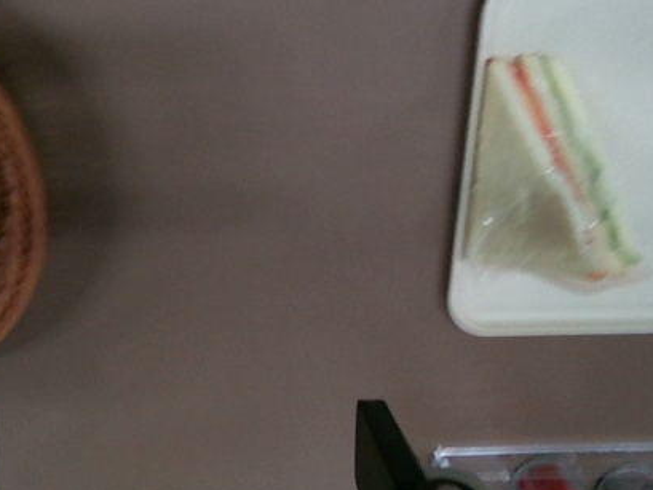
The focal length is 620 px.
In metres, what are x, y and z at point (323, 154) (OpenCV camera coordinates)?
(-0.003, -0.063, 0.424)

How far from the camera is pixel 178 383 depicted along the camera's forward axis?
494 mm

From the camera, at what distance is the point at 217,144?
1.354ft

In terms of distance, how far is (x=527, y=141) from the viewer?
17.09 inches

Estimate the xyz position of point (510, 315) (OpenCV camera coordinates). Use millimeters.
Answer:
(139, 53, 496)

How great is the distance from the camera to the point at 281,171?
0.426 metres

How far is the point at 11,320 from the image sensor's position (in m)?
0.388

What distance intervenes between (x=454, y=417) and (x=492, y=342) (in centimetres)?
7.6

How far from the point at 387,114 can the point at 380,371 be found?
20.9 centimetres

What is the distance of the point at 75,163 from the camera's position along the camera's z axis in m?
0.406

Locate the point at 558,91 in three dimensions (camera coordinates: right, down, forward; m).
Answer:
(0.153, -0.102, 0.422)

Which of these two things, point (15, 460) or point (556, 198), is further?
point (15, 460)

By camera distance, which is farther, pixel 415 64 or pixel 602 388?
pixel 602 388

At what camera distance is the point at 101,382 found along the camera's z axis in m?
0.486

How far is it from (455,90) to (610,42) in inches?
4.04

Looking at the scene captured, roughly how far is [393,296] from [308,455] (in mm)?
165

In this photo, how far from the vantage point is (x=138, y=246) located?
1.439 ft

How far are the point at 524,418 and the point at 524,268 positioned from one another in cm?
14.4

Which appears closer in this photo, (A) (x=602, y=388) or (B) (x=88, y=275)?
(B) (x=88, y=275)

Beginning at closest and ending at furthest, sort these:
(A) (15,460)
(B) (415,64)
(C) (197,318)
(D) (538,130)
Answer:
(B) (415,64)
(D) (538,130)
(C) (197,318)
(A) (15,460)

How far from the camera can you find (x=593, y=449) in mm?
567

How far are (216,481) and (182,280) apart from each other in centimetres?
19.8

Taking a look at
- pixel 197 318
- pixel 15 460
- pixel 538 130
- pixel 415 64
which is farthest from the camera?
pixel 15 460
